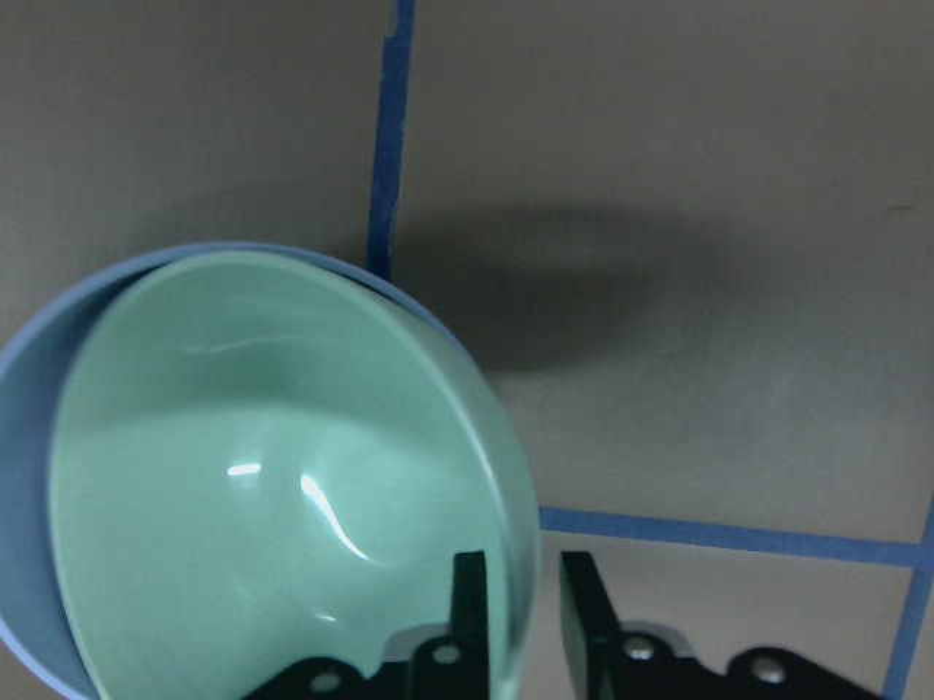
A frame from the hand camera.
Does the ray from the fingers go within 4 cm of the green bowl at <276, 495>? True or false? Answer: False
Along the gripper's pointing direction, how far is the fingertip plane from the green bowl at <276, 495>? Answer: 8.3 cm
